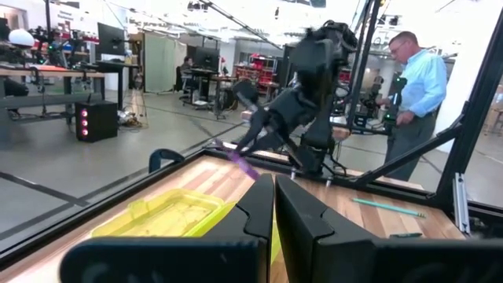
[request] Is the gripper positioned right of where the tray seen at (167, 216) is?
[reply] Yes
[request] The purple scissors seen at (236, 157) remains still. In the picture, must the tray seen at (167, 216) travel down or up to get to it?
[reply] Up
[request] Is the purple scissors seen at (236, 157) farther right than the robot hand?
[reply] No
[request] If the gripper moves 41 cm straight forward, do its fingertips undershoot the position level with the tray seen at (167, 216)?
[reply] No
